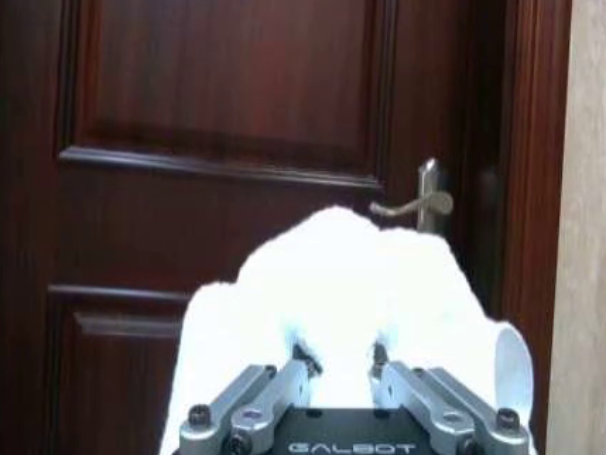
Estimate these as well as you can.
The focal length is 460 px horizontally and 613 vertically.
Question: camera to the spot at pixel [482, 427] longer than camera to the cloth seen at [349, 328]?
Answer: nope

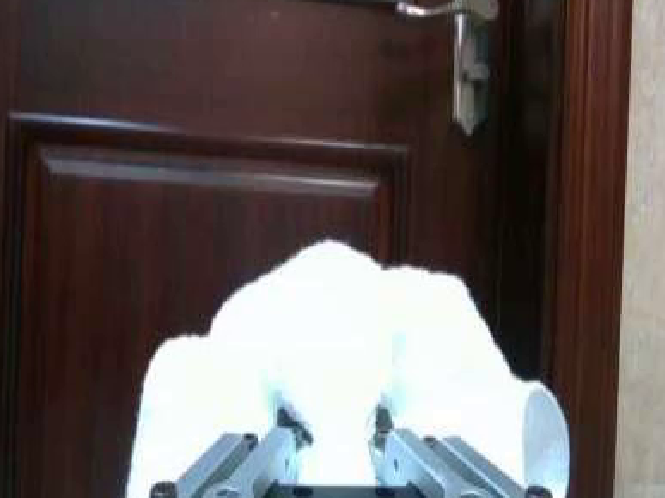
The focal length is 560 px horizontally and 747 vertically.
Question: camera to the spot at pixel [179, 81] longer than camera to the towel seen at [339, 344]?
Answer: yep

